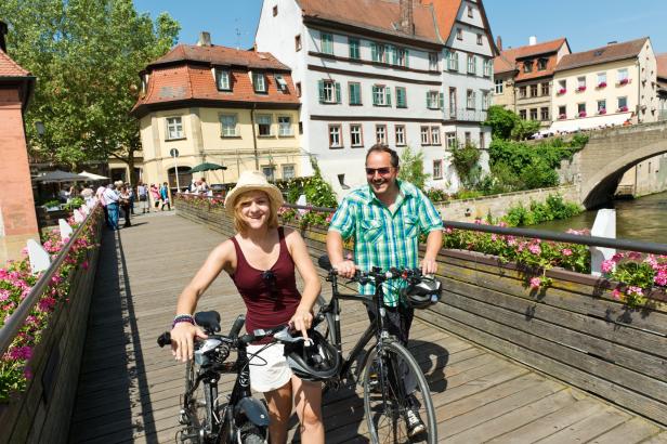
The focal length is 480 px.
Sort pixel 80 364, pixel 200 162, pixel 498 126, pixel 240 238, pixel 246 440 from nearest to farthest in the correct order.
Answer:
pixel 246 440 < pixel 240 238 < pixel 80 364 < pixel 200 162 < pixel 498 126

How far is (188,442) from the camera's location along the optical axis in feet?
11.3

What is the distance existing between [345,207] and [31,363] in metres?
2.31

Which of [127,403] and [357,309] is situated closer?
[127,403]

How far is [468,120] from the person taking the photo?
41844mm

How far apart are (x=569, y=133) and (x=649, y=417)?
40420 mm

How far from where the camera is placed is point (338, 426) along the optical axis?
371 centimetres

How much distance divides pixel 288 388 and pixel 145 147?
3244cm

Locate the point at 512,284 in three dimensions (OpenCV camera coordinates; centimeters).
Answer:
(169, 59, 448)

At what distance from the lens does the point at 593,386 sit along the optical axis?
3779mm

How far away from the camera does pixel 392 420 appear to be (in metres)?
3.14

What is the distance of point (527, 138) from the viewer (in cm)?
4934

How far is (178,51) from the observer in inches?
1227

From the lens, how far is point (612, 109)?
167 feet

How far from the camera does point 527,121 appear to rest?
46.9m

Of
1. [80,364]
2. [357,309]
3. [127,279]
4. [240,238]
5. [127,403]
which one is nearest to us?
[240,238]

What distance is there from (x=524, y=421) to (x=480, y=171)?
3704 cm

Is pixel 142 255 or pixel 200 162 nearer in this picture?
pixel 142 255

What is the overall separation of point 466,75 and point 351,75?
13.0 metres

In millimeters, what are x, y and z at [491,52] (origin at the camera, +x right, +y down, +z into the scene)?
(14555, -15655, 43938)

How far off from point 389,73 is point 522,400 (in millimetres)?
34837

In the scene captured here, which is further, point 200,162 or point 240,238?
point 200,162

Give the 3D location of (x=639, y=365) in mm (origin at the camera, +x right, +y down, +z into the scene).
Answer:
(2172, 1019, 3377)
